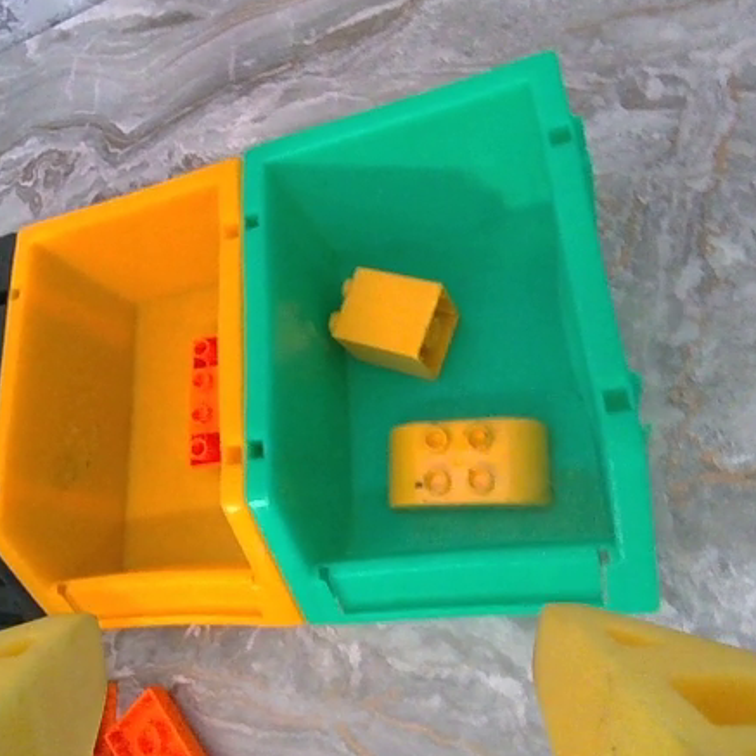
Prompt: Considering only straight-line distance, is the green bin at column 518, row 196 more than 20 centimetres from the gripper's fingertips?
a) Yes
b) No
Response: a

Prompt: In the frame, which way do you look from the yellow-orange bin at column 85, row 438 to find the green bin at column 518, row 196: down or up?
a) down
b) up
Response: b

Prompt: Going by the photo, to move the yellow-orange bin at column 85, row 438 to where the green bin at column 518, row 196 is, would you go right or left?
a) right
b) left
Response: a

